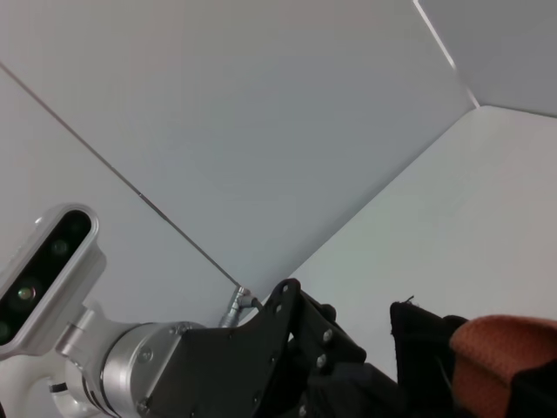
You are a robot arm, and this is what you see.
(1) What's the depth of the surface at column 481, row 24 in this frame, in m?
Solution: 0.598
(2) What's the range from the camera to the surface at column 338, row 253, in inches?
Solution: 26.4
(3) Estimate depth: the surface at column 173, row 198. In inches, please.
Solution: 24.6
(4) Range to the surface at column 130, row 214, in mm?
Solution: 614
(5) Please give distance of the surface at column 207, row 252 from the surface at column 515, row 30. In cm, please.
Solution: 43.0
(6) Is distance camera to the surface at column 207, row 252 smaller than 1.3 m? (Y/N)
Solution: Y
